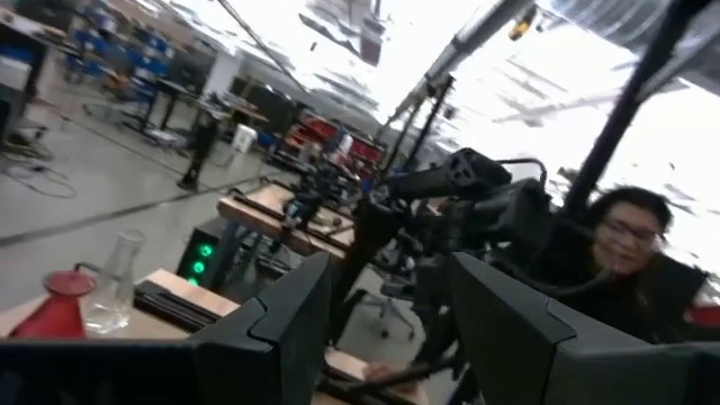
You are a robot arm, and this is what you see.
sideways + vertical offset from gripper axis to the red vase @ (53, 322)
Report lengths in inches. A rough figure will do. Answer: Left 12 in; down 7 in
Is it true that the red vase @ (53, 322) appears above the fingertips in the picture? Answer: No
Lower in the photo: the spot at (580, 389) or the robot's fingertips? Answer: The spot at (580, 389)
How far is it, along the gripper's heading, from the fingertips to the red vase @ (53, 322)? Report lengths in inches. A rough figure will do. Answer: Roughly 8 in
